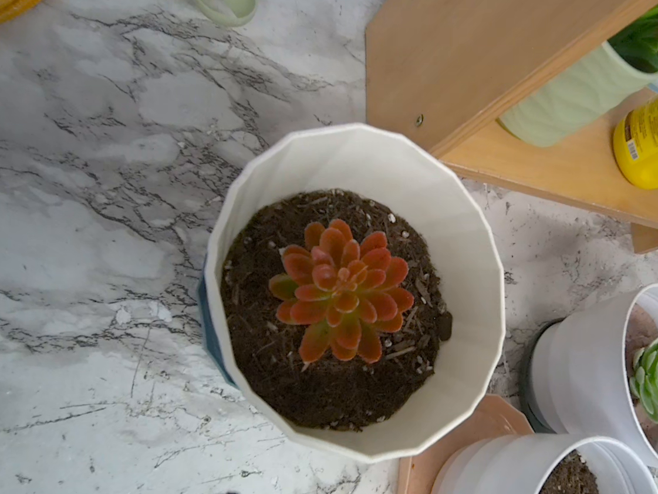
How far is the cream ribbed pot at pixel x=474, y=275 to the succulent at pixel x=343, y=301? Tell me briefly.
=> roughly 8.0 centimeters
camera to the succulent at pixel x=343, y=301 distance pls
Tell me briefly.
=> About 18.0 centimeters from the camera.
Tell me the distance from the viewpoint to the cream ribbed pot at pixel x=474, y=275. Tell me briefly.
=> Around 20.8 centimeters.
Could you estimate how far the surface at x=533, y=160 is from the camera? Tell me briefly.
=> Estimated at 29.7 centimeters.
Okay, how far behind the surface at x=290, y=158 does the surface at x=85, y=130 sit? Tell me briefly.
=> 9.3 centimeters.
